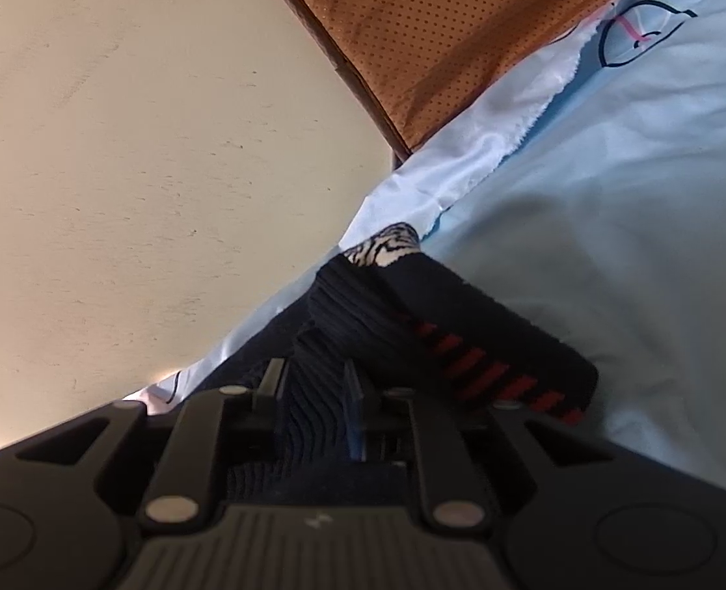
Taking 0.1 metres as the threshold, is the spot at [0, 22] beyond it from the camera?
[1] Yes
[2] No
1

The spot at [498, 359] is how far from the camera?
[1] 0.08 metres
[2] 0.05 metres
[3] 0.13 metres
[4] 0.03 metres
3

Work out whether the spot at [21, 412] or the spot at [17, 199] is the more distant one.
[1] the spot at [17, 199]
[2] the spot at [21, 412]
2

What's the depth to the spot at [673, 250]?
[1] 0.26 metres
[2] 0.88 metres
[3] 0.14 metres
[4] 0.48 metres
3

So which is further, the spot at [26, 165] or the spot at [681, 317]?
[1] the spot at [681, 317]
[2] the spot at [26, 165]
2

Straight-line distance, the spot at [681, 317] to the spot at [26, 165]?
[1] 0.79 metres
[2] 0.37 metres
2

